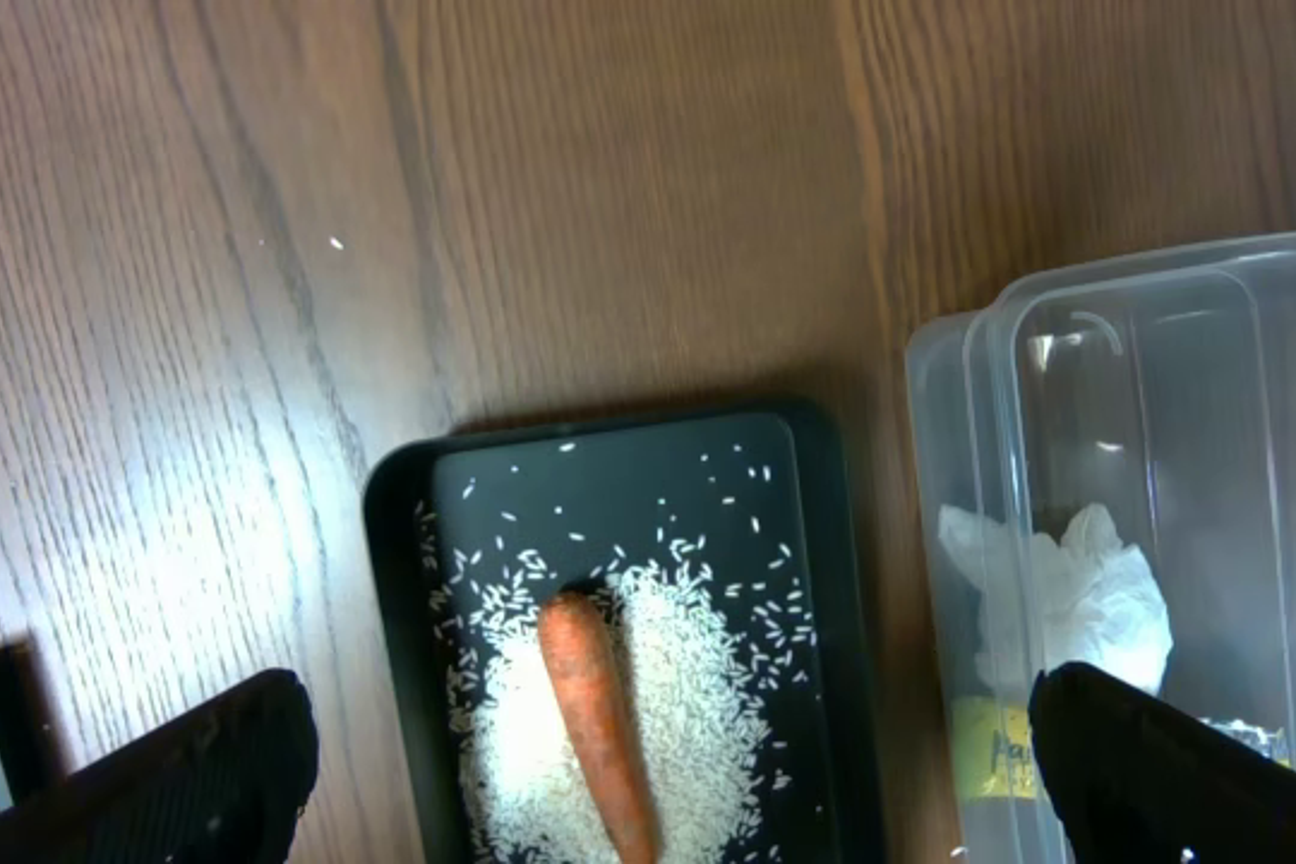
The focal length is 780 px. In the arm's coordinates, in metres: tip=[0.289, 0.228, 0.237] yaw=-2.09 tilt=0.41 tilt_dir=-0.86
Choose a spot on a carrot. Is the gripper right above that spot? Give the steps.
Carrot: at (574, 637)
Where the gripper would land: (584, 469)
Offset right in the picture: about -0.005 m
Offset up in the picture: about -0.066 m
Picture right, in the arm's axes = (cos(yaw), sin(yaw)) = (cos(-2.09), sin(-2.09)) = (-0.496, -0.868)
Picture up, in the arm's axes = (-sin(yaw), cos(yaw)) = (0.868, -0.496)
Move = offset right * picture right + offset up * picture up = -0.005 * (-0.496, -0.868) + (-0.066) * (0.868, -0.496) = (-0.055, 0.037) m
Target = tip + move = (0.289, 0.228) + (-0.055, 0.037) = (0.234, 0.265) m
Distance to move = sqrt((-0.055)^2 + 0.037^2) = 0.066 m
Lined up (within 0.02 m)? 0.066 >= 0.02, so no
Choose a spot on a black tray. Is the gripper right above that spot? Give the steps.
Black tray: at (632, 481)
Where the gripper would land: (584, 469)
Offset right in the picture: about 0.020 m
Offset up in the picture: about -0.006 m
Picture right, in the arm's axes = (cos(yaw), sin(yaw)) = (cos(-2.09), sin(-2.09)) = (-0.496, -0.868)
Picture up, in the arm's axes = (-sin(yaw), cos(yaw)) = (0.868, -0.496)
Move = offset right * picture right + offset up * picture up = 0.020 * (-0.496, -0.868) + (-0.006) * (0.868, -0.496) = (-0.015, -0.014) m
Target = tip + move = (0.289, 0.228) + (-0.015, -0.014) = (0.274, 0.214) m
Distance to move = sqrt((-0.015)^2 + (-0.014)^2) = 0.021 m
Lined up (within 0.02 m)? 0.021 >= 0.02, so no
